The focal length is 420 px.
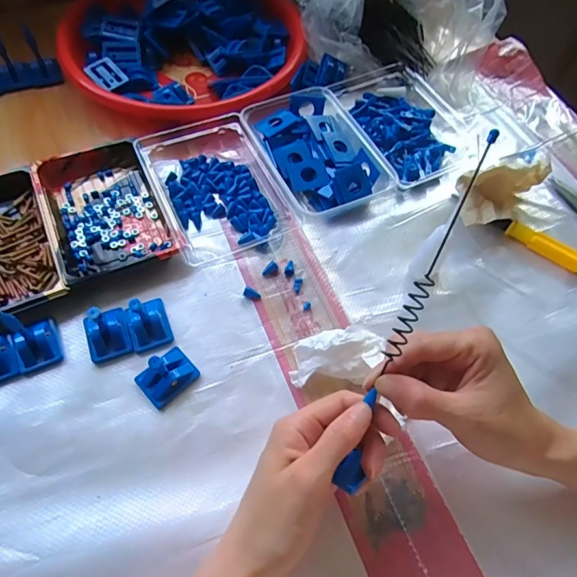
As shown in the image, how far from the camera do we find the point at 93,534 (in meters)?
0.298

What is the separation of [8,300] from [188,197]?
0.630 ft

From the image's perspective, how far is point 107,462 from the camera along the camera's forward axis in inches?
12.77

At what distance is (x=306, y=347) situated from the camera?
0.351m

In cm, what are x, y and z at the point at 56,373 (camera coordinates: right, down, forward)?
(-19.3, 7.1, 35.6)

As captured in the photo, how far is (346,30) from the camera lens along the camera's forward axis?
52.9cm

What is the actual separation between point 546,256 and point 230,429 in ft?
1.155

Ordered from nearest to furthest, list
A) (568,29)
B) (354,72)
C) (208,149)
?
(208,149) < (354,72) < (568,29)

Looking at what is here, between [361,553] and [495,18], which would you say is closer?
[361,553]

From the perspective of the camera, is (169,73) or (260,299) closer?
(260,299)

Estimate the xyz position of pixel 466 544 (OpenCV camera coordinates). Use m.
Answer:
(0.127, 0.183, 0.303)

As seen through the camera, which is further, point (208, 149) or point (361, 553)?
point (208, 149)

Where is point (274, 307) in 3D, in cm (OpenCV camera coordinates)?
(-1.3, 1.7, 39.4)

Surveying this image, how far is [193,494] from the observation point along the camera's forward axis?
0.314 meters

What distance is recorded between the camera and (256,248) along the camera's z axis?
1.395 feet

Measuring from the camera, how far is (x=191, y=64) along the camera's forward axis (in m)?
0.560

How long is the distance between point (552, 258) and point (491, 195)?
0.287 ft

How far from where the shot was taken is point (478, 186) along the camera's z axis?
44.3cm

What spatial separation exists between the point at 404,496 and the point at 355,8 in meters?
0.537

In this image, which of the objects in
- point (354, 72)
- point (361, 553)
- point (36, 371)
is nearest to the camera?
point (361, 553)

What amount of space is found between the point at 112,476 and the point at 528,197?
494 millimetres

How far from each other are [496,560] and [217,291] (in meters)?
0.304

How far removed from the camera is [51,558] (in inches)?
11.35
